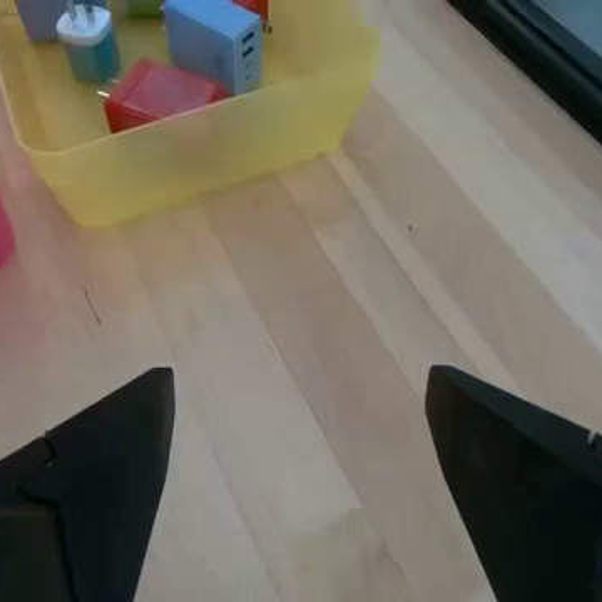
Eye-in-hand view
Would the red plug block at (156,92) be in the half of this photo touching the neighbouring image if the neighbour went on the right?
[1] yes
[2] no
[2]
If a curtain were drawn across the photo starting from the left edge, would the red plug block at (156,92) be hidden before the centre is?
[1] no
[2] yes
[2]
